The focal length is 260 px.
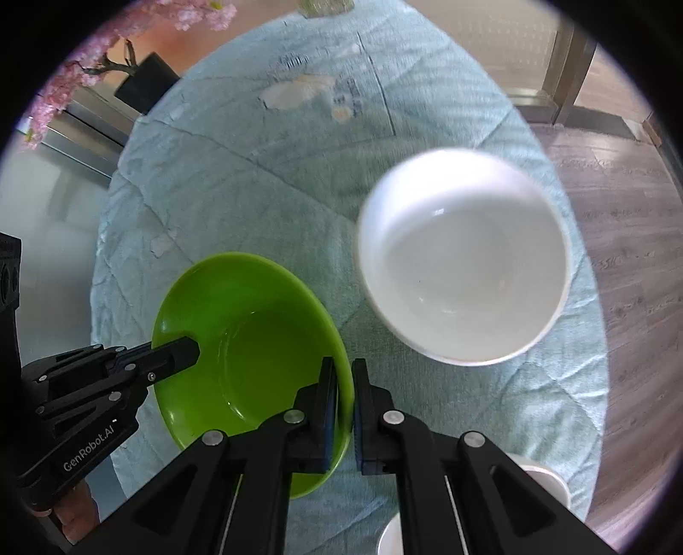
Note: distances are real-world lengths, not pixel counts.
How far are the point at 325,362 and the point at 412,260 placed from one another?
8.8 cm

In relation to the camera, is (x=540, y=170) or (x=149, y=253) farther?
(x=149, y=253)

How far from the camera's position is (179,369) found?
0.419 ft

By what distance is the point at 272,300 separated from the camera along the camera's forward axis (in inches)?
5.66

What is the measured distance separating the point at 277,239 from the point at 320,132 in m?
0.108

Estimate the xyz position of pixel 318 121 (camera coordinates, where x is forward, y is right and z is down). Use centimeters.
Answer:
(20.6, -2.4, -16.2)

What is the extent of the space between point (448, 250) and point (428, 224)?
0.021 m

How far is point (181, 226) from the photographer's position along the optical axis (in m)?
0.234

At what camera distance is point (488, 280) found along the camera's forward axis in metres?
0.145

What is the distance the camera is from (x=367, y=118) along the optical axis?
0.192m

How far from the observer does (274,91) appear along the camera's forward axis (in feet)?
0.766

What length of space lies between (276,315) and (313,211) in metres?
0.087

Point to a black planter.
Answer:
(144, 81)

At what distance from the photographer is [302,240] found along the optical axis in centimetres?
18.9

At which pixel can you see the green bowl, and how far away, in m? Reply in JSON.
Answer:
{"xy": [255, 308], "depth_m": 0.151}

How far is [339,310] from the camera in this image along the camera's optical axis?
0.173 metres

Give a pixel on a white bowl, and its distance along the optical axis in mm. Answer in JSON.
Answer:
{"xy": [465, 265], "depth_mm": 153}

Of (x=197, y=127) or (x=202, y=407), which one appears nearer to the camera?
(x=202, y=407)

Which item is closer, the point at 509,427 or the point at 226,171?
the point at 509,427

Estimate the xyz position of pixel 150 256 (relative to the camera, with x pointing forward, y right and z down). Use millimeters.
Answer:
(244, -226, -45)
